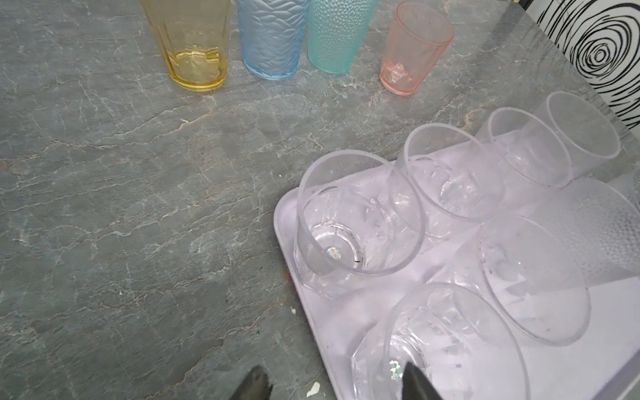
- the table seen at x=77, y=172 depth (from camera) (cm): 25.7
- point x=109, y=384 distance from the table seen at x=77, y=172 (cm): 16.0
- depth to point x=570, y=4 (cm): 59.7
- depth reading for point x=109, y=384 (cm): 19.3
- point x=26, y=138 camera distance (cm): 26.2
